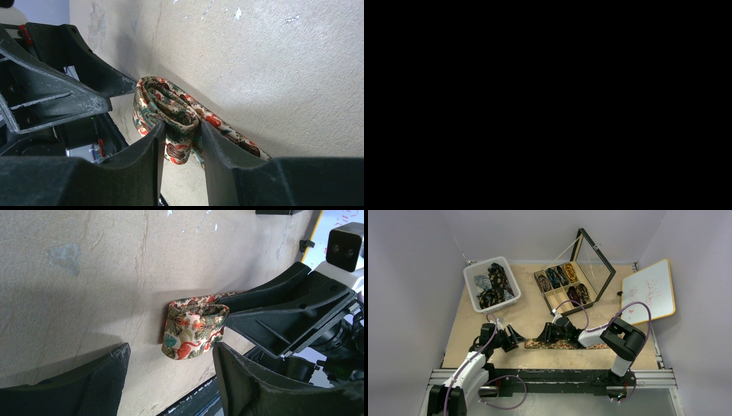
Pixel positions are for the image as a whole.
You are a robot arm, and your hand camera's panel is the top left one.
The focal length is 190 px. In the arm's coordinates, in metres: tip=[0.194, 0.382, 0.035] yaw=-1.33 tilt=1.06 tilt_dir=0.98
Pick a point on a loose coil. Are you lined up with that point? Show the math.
Loose coil: at (170, 101)
Where the gripper would land if it went straight down: (183, 124)
Gap right in the image ≈ -0.029 m
Gap up in the image ≈ 0.014 m
Image right, in the arm's axes = (cos(yaw), sin(yaw)) = (cos(-1.33), sin(-1.33)) = (0.238, -0.971)
Image up, in the arm's axes = (-sin(yaw), cos(yaw)) = (0.971, 0.238)
Move = gap right × image right + gap up × image up = -0.029 × (0.238, -0.971) + 0.014 × (0.971, 0.238) = (0.007, 0.031) m
New position = tip + move = (0.194, 0.382) + (0.007, 0.031) = (0.201, 0.413) m
Length of the move = √(0.007² + 0.031²) = 0.032 m
Lined up (within 0.02 m)? 0.032 ≥ 0.02, so no
